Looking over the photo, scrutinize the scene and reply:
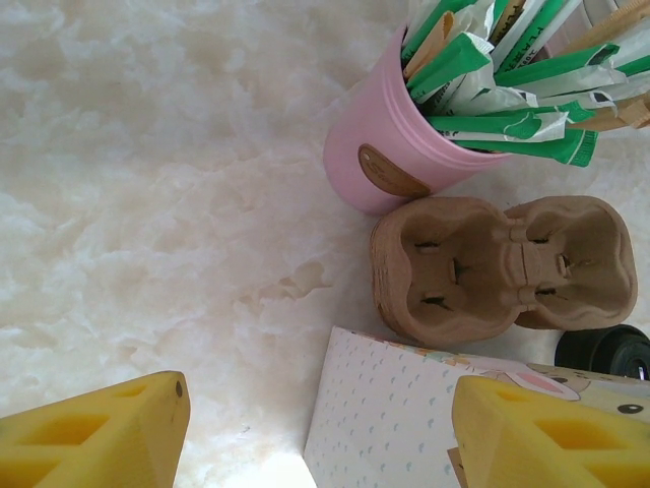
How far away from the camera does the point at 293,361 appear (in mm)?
330

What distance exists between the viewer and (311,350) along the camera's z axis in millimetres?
335

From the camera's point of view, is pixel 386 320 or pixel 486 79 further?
pixel 386 320

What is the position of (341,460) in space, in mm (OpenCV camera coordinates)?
(14, 123, 229)

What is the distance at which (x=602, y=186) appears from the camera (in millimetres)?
434

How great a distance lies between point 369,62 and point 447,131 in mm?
214

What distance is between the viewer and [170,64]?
34.1cm

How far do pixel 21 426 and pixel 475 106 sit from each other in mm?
198

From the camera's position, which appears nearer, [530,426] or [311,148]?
[530,426]

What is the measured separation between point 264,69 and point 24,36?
0.191 metres

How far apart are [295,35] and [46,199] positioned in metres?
0.257

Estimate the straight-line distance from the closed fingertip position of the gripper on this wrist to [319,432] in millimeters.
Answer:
217

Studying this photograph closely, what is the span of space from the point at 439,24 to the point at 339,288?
0.233m

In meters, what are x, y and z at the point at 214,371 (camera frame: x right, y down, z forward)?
(-0.082, 0.098, 0.315)

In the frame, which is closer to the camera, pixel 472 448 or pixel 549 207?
pixel 472 448

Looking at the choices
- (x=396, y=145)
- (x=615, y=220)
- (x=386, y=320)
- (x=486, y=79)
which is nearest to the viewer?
(x=486, y=79)

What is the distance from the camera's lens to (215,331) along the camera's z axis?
0.319 metres

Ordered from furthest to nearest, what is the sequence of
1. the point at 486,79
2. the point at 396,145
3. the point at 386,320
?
the point at 386,320
the point at 396,145
the point at 486,79

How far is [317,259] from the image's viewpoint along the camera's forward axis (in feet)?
1.140

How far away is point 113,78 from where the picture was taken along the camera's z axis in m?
0.328

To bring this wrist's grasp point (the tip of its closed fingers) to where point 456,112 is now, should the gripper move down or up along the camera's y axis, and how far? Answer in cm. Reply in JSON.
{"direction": "up", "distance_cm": 10.3}

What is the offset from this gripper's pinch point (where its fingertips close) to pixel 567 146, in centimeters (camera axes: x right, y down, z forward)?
(9.7, -7.4, 6.1)

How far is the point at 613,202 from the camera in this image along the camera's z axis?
1.427 feet

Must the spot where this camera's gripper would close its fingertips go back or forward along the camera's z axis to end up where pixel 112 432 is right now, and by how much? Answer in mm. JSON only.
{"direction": "back", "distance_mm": 30}

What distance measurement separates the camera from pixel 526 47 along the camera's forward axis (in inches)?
9.20

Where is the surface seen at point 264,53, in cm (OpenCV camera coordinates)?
(-4.9, -17.7, 36.3)

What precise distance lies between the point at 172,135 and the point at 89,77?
80 mm
